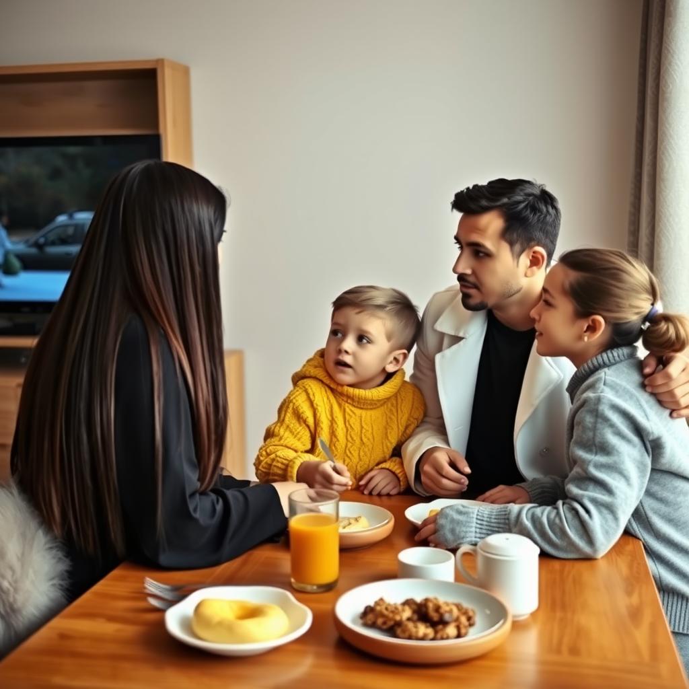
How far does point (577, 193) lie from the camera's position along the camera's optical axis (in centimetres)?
359

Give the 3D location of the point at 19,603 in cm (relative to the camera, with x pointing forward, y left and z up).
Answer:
(124, 46, -37)

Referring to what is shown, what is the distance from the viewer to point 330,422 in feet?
6.08

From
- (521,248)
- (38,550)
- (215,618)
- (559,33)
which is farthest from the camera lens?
(559,33)

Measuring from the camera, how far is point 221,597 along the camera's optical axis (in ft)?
3.90

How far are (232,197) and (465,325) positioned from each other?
2.15m

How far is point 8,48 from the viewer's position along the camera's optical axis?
4070 millimetres

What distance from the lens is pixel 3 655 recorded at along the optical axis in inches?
47.9

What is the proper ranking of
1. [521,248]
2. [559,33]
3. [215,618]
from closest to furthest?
[215,618] < [521,248] < [559,33]

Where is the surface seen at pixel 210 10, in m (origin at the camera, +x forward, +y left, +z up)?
(3.82, 0.59, 1.47)

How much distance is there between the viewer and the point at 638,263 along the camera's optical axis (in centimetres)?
154

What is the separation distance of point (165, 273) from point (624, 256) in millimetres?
798

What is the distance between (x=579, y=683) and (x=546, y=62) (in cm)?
304

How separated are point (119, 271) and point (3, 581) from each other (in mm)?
484

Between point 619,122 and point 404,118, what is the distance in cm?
88

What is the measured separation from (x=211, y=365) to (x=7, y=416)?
106 inches

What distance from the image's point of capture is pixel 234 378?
3.86m

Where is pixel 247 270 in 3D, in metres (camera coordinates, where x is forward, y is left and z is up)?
(3.95, 0.44, 0.33)

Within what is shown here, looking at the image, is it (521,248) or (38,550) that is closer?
(38,550)

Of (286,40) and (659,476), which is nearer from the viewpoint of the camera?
(659,476)

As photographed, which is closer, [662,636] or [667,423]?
[662,636]

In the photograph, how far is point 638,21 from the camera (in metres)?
3.45

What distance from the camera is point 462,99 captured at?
3.64 metres
